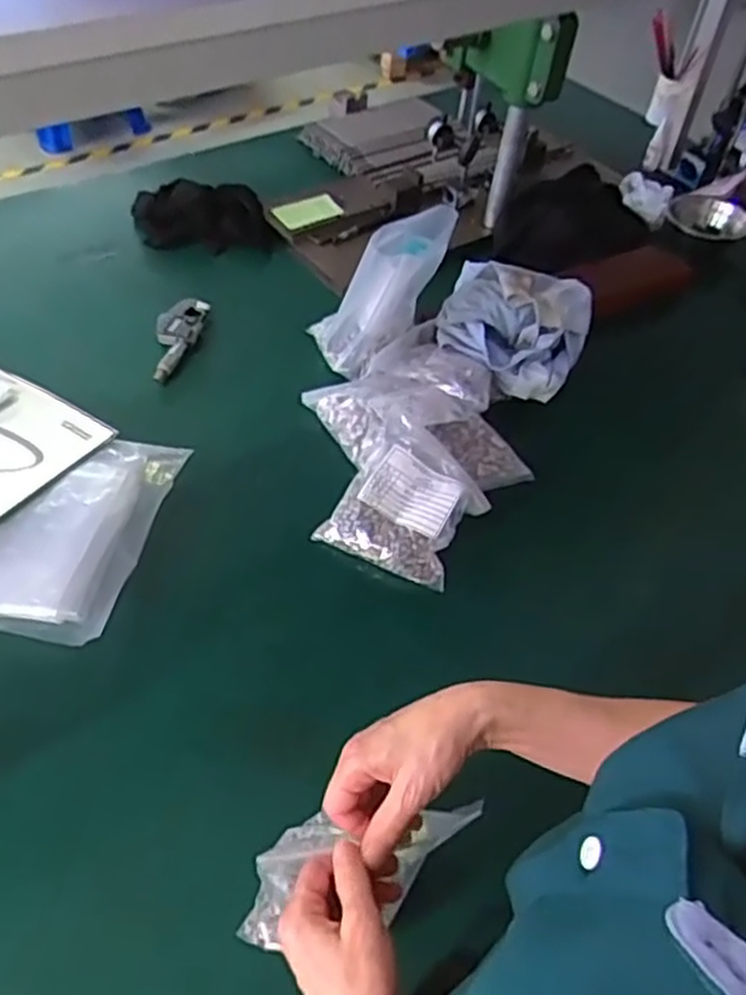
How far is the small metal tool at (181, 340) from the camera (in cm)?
98.1
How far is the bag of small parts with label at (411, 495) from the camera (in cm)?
78.2
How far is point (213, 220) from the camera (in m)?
1.128
